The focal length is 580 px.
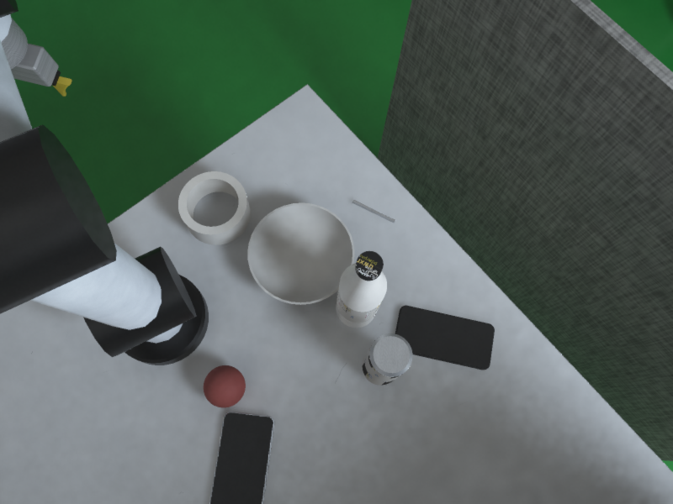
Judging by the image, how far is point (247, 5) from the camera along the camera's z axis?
1761 millimetres

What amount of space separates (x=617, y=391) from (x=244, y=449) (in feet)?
3.13

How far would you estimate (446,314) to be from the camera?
849 mm

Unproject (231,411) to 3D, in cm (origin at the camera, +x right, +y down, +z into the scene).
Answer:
(-14.6, 22.3, 80.5)

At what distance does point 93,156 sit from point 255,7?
66.5 centimetres

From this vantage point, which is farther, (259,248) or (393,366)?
(259,248)

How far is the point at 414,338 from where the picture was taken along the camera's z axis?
0.84m

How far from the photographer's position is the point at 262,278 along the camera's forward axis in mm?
835

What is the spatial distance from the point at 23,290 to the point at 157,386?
483mm

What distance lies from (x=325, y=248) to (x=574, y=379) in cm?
40.9

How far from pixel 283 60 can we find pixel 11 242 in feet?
4.86

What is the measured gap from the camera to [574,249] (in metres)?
1.10

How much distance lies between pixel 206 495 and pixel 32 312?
364 millimetres

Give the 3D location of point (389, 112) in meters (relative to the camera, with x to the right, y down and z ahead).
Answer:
(0.124, -0.330, 1.359)

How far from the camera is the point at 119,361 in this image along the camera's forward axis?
2.693 feet

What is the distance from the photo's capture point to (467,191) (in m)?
1.30

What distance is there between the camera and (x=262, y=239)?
33.72 inches

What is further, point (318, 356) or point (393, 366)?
point (318, 356)

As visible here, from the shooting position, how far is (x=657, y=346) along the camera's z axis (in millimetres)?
1088

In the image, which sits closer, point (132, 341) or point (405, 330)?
point (132, 341)

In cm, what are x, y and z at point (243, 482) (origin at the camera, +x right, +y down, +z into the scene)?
(-12.4, 30.8, 77.0)
